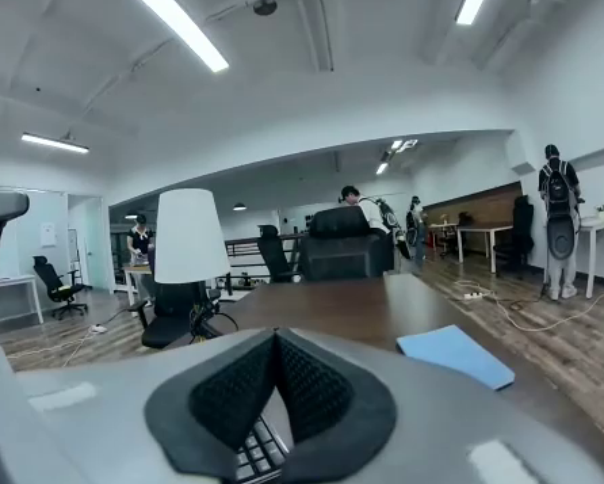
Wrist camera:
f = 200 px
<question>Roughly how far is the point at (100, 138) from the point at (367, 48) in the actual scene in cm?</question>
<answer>586 centimeters</answer>
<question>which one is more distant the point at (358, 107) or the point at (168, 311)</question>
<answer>the point at (358, 107)</answer>
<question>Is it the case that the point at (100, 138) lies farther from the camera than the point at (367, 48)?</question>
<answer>yes</answer>
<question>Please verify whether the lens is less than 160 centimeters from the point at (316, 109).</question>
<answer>no</answer>
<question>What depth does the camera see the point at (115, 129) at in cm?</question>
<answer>299 centimeters</answer>
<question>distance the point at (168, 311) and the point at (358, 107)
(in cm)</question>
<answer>348 centimeters</answer>
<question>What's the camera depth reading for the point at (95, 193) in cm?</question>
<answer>338 centimeters</answer>
